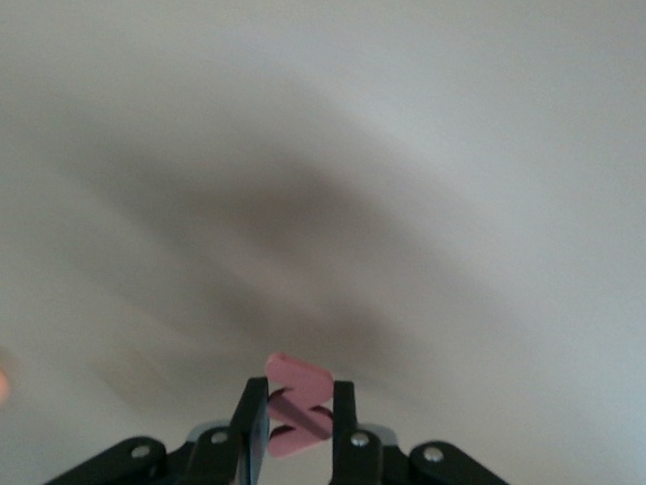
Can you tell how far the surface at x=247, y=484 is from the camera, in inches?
around 4.9in
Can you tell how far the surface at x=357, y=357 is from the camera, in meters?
around 0.197m
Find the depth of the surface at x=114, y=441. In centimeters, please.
around 21.0cm
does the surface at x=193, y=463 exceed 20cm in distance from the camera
no
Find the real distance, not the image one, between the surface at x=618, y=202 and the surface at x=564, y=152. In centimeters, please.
around 3.2cm
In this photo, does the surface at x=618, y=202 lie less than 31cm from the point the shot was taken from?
yes
